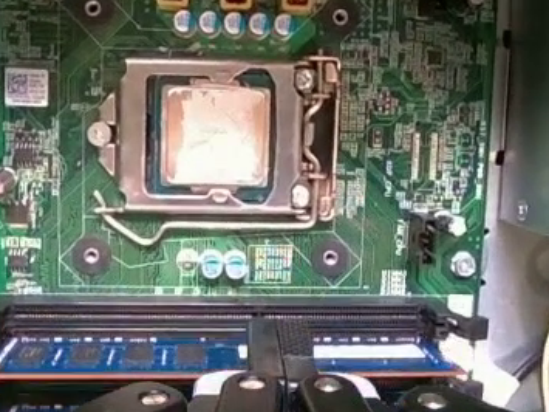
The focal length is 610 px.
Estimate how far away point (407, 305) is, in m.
0.191
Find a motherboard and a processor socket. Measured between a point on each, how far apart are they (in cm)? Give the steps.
Motherboard: pixel (212, 11), depth ≈ 18.3 cm
Processor socket: pixel (218, 140), depth ≈ 18.4 cm
Offset in the image plane ≈ 3.8 cm
Depth offset = 18.4 - 18.3 = 0.1 cm
Straight-line distance = √(offset in the image plane² + depth offset²) = √(3.8² + 0.1²) = 3.8 cm
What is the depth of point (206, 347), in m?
0.181
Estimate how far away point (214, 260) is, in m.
0.190
